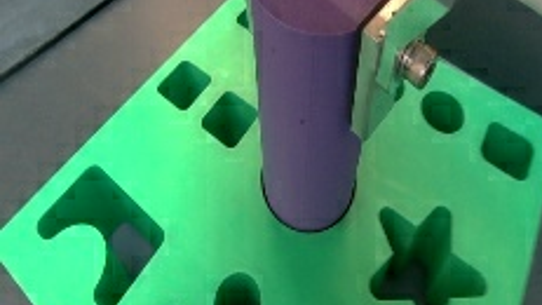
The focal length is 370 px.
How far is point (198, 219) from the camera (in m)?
0.19
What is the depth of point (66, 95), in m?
0.30
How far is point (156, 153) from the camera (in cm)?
20.6
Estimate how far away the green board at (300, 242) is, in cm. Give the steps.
Actual size ≈ 24.3 cm
Edge pixels: (49, 183), (521, 294)
Apparent size = sqrt((521 - 49)^2 + (294 - 183)^2) = 485 px
Distance = focal length * actual size / apparent size = 370 * 24.3 / 485 = 18.5 cm
